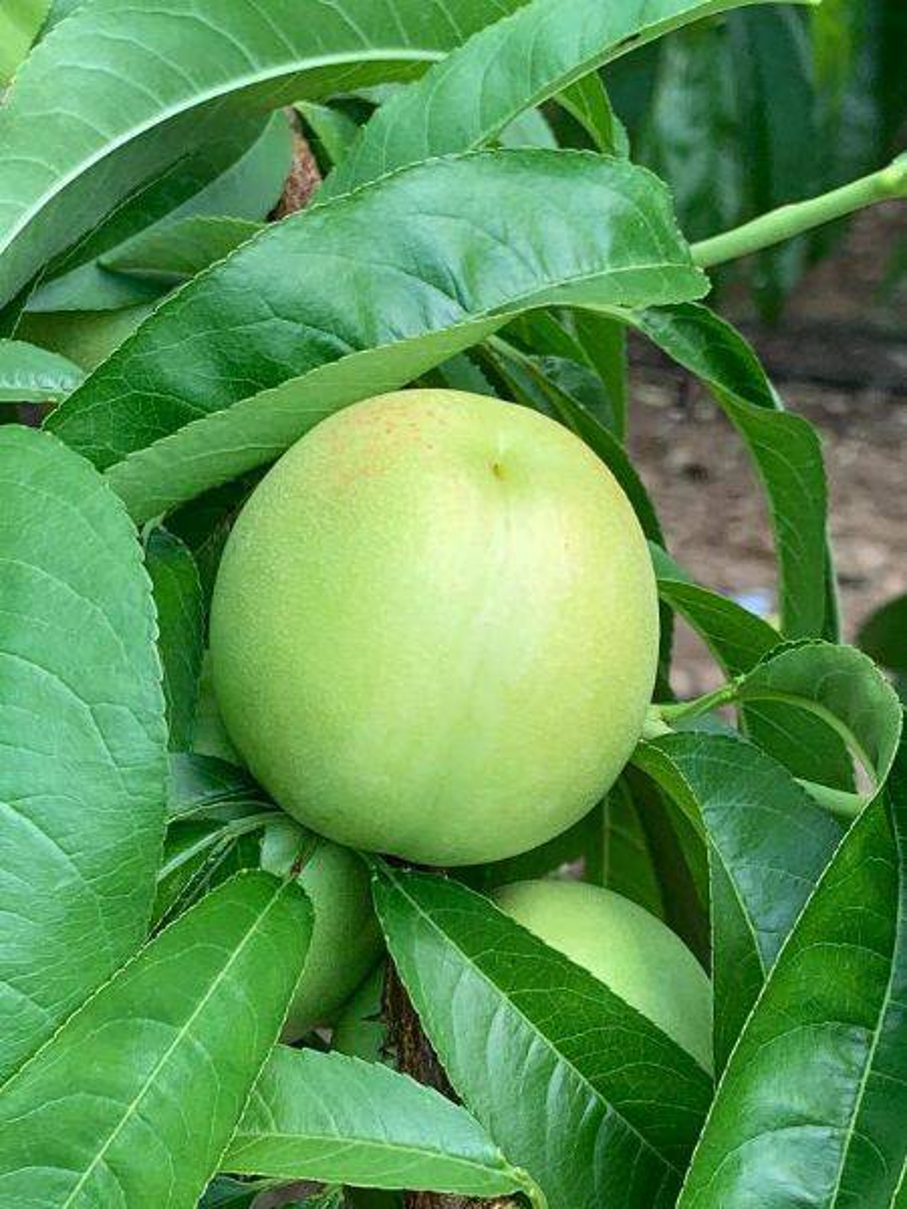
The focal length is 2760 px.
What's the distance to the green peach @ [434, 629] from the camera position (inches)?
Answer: 13.9 inches
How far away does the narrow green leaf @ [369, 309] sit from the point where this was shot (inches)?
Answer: 14.7 inches
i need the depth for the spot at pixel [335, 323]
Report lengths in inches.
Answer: 14.7 inches
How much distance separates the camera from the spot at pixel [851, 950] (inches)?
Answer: 14.0 inches
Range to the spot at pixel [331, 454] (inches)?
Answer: 14.4 inches
